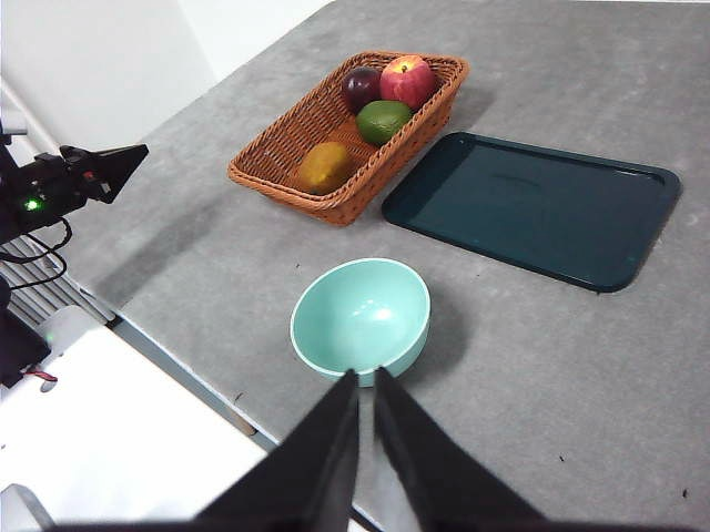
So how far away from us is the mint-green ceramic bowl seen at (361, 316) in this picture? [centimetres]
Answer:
46.2 cm
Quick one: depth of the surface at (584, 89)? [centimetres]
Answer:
62.6 cm
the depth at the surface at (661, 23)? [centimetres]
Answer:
67.6 cm
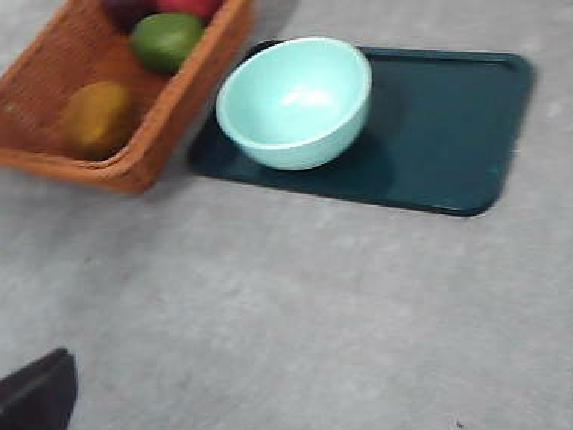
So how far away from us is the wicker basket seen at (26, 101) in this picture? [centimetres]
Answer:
65.3 cm
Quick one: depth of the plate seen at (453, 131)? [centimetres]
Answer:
53.1 cm
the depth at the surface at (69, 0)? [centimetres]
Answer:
68.6 cm
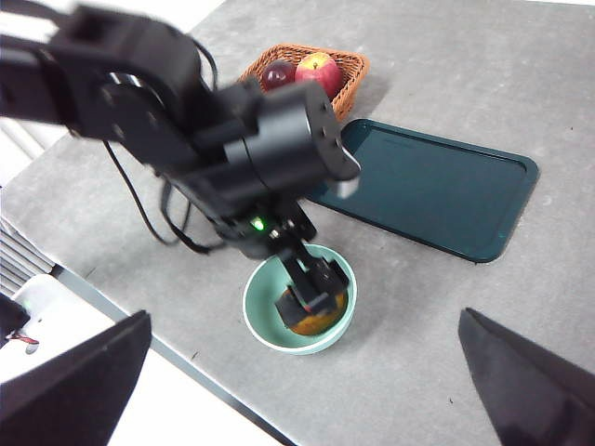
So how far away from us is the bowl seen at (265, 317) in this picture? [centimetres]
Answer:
45.0 cm
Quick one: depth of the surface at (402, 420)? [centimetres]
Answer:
39.0 cm
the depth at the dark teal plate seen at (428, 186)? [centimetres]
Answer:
53.5 cm
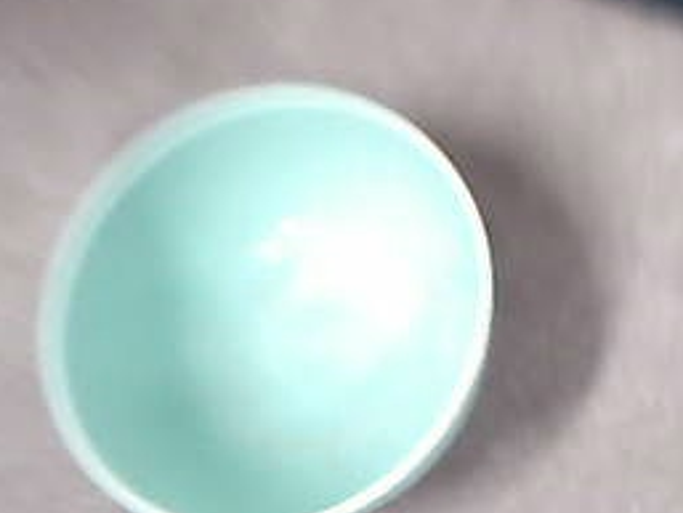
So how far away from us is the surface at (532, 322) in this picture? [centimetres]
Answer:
34.0 cm
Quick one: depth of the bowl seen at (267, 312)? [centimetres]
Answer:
35.5 cm
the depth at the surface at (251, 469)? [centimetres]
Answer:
32.8 cm
